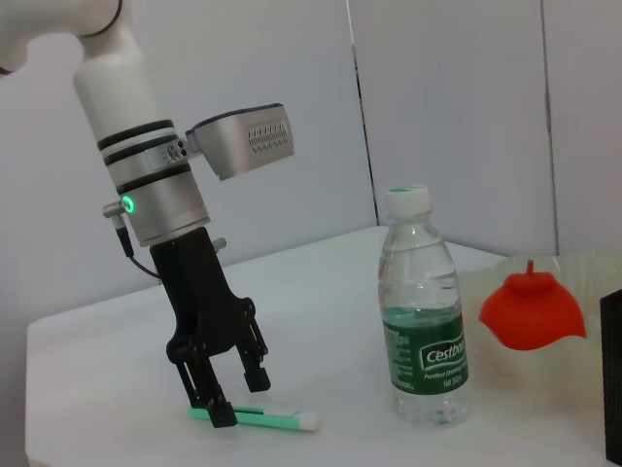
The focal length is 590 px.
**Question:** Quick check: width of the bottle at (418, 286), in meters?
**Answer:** approximately 0.057m

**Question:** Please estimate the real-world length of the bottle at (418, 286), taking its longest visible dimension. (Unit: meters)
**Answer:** approximately 0.177m

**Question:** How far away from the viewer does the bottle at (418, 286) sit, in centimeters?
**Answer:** approximately 41.3cm

